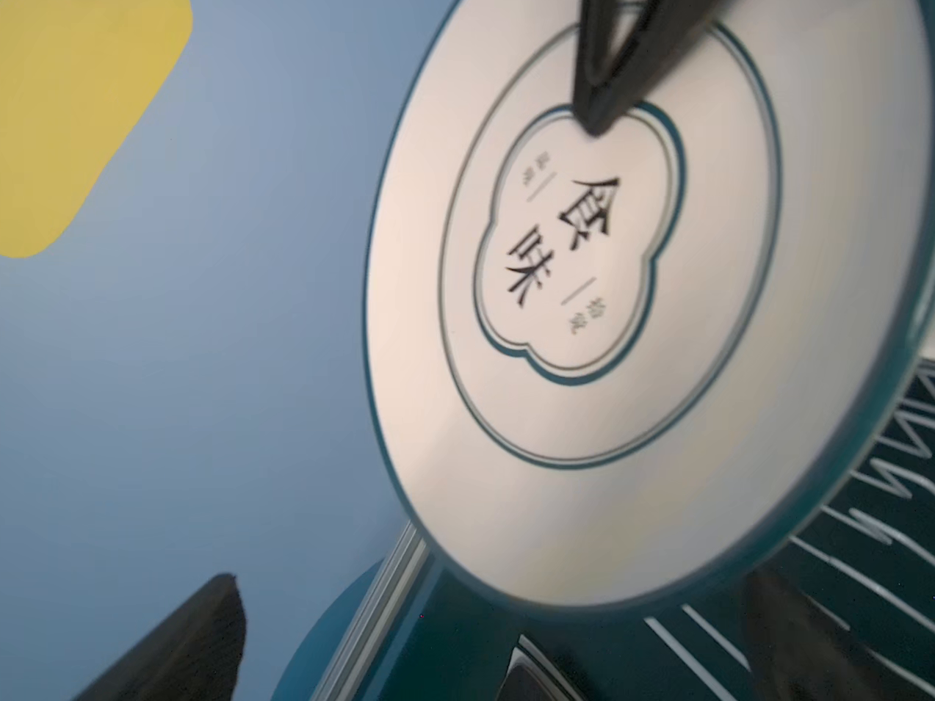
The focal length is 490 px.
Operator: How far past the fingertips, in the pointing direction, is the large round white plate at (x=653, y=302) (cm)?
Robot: 5.0 cm
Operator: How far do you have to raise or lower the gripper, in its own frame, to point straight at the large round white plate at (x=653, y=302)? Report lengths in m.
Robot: up 0.034 m
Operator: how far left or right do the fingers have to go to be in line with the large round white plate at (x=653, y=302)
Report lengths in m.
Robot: right 0.044 m
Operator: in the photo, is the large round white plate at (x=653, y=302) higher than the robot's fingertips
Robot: yes
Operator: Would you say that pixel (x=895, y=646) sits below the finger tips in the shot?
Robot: yes
